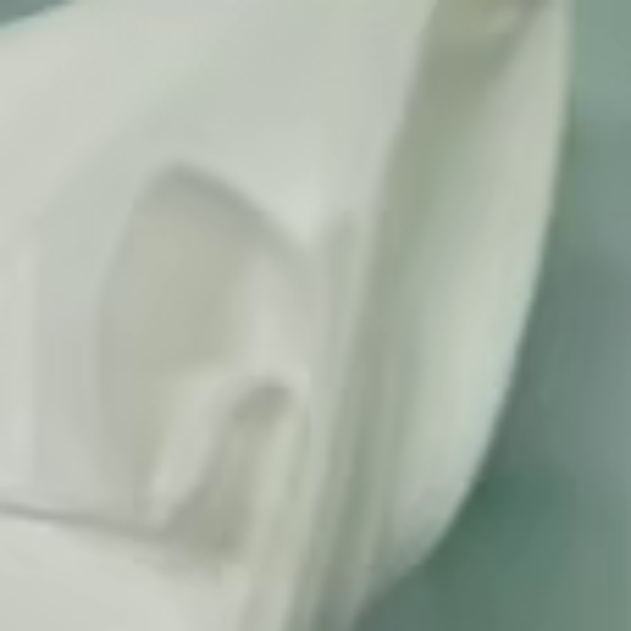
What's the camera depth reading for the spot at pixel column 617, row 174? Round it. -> 19 cm
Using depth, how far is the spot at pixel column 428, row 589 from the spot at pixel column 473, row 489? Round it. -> 3 cm
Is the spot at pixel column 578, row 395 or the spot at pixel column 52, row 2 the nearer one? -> The spot at pixel column 578, row 395
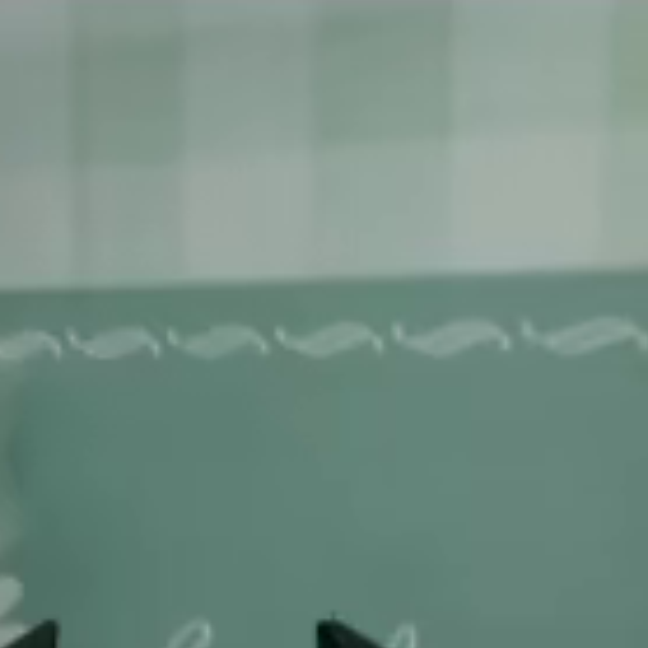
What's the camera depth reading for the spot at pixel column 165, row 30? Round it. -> 34 cm
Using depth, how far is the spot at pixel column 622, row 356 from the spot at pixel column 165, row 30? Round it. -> 17 cm
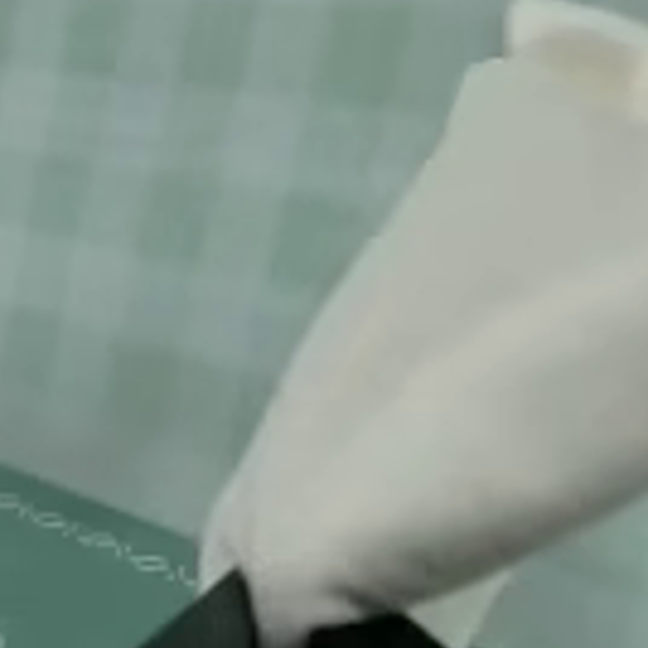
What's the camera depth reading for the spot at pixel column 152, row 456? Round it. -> 51 cm
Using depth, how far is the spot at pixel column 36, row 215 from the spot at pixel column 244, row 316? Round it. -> 14 cm
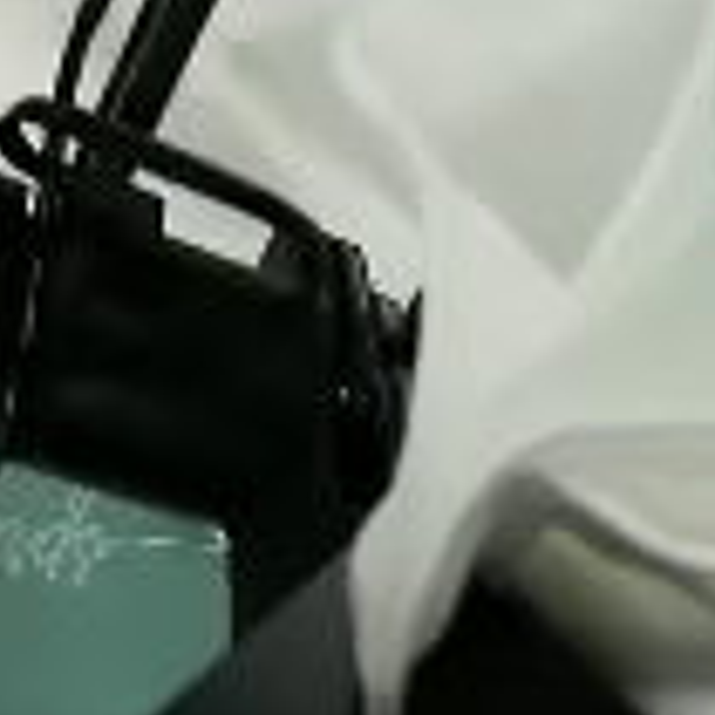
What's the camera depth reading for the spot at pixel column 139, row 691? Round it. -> 51 cm
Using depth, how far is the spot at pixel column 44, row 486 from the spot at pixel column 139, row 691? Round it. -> 8 cm
